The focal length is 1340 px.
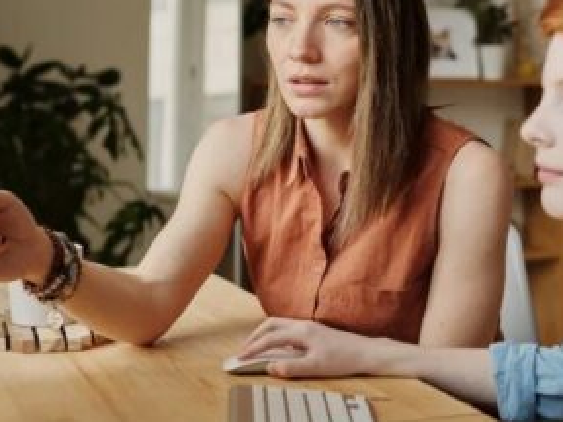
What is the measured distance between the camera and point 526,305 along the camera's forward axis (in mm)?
2068

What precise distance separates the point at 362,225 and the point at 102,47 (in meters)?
2.82

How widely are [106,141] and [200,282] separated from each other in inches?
99.3

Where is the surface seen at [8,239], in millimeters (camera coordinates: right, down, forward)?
(-316, 33, 1566)

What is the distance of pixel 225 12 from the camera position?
15.1ft

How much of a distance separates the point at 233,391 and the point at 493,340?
1.92ft

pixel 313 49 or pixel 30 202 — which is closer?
pixel 313 49

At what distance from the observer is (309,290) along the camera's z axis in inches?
72.7

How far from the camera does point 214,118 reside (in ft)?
15.2

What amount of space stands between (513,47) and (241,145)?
3.37 metres

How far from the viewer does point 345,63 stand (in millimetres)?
1799

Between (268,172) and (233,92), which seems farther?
(233,92)

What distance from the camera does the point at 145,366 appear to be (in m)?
1.57

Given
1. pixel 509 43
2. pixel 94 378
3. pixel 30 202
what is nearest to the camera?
pixel 94 378

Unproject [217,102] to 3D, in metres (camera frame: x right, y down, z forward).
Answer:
(-0.22, -0.37, 4.63)

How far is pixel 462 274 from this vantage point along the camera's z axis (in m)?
1.76

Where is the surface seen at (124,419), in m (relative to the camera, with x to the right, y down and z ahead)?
(-0.15, 0.20, 1.32)

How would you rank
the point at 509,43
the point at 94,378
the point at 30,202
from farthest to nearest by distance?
the point at 509,43
the point at 30,202
the point at 94,378

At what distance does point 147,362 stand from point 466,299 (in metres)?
0.43

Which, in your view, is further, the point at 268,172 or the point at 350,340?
the point at 268,172

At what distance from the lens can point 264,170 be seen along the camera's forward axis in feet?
6.27

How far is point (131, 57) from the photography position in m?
4.52

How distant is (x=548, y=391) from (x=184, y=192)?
683mm
